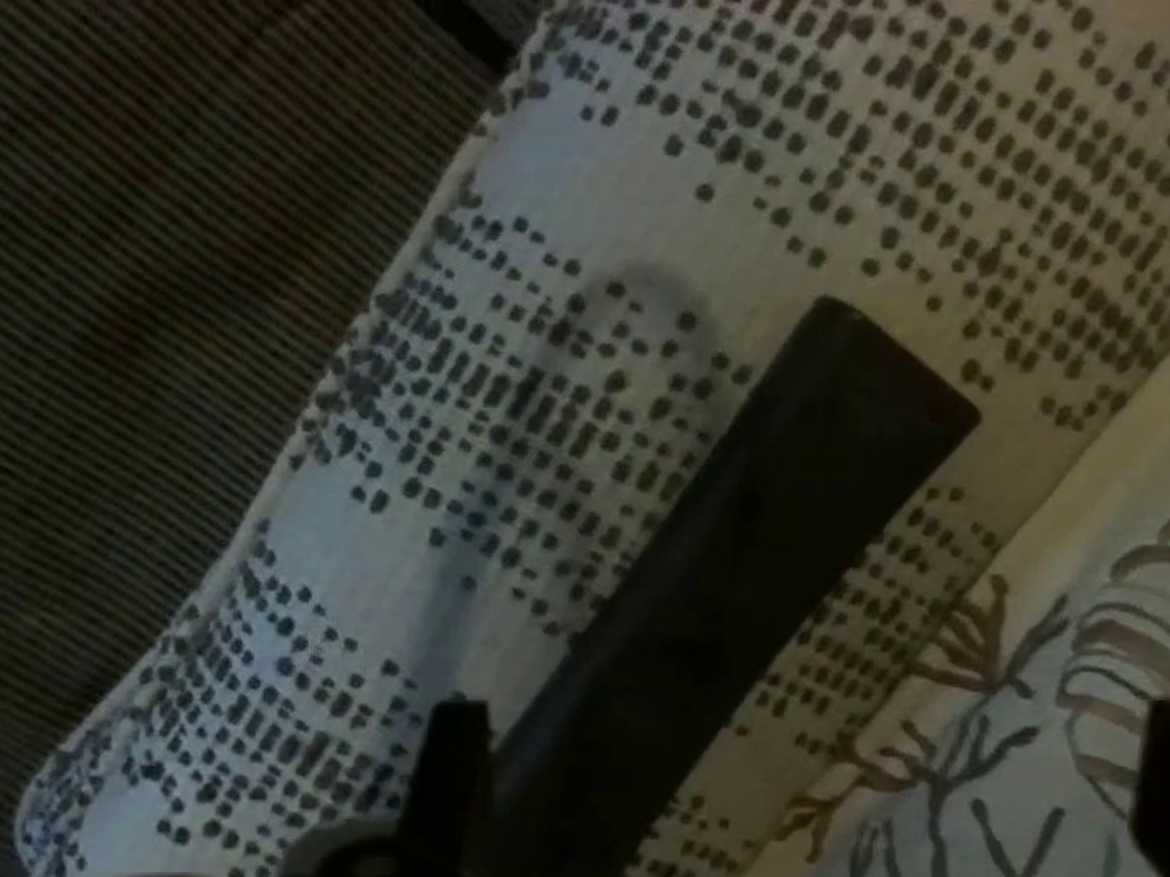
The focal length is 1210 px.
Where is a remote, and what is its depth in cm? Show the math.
Pixel: (743, 545)
Endpoints: (631, 568), (764, 671)
Size in the image = sqrt((764 - 631)**2 + (671 - 568)**2) = 168 px
True size ~ 4.8 cm
Depth = focal length * true size / size in the image = 1210 * 4.8 / 168 = 34.6 cm
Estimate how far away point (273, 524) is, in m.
0.361
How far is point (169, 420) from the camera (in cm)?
47.7
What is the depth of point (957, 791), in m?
0.350
